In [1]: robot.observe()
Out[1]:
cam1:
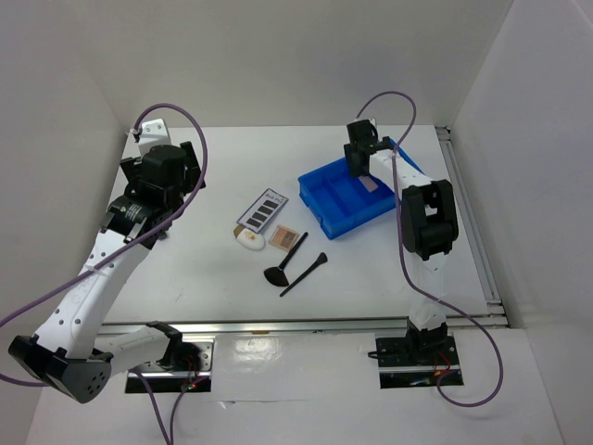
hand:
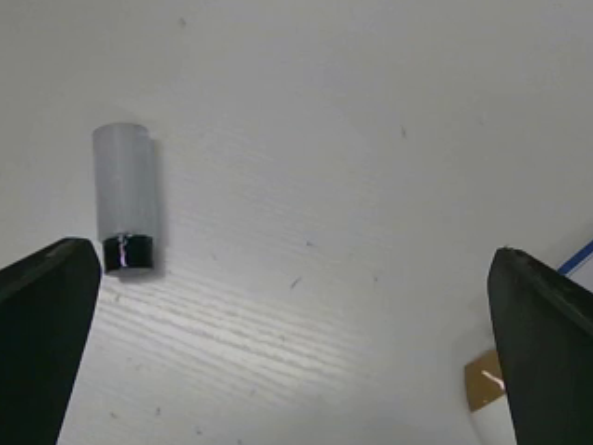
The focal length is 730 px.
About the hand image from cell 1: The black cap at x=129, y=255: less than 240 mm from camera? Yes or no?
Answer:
No.
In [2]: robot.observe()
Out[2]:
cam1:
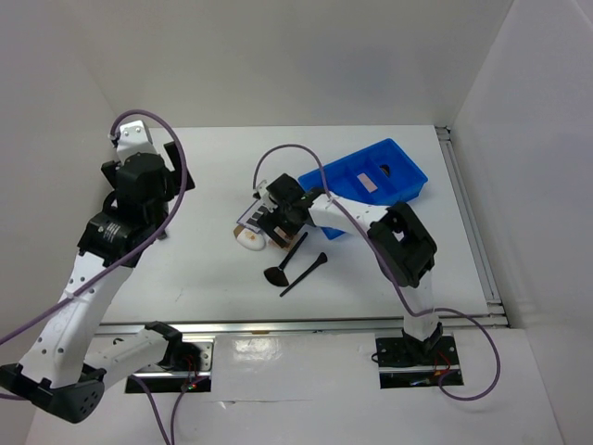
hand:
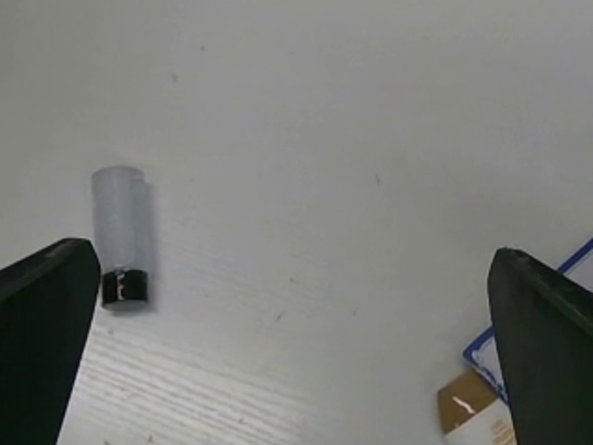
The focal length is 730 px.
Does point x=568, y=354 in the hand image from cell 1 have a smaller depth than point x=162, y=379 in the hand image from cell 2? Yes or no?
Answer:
Yes.
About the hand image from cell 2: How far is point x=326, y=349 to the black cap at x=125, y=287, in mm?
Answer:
About 135 mm.
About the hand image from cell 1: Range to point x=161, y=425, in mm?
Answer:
About 436 mm.
